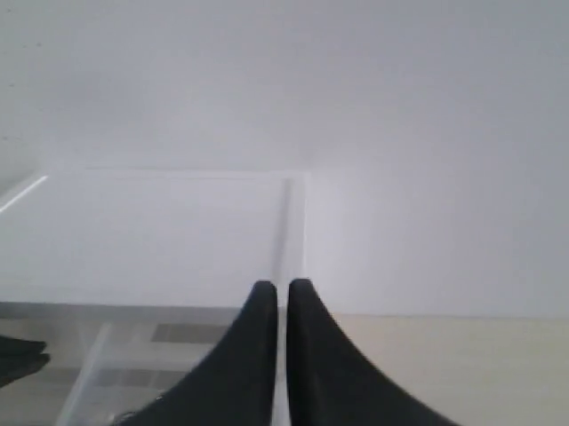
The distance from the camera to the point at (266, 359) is 7.8 centimeters.
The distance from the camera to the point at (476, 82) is 48.9 centimeters.
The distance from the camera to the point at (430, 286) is 63.4 centimeters.
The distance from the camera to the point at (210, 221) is 45.9 centimeters.
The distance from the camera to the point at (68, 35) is 50.2 centimeters.
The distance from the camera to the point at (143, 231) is 44.7 centimeters.
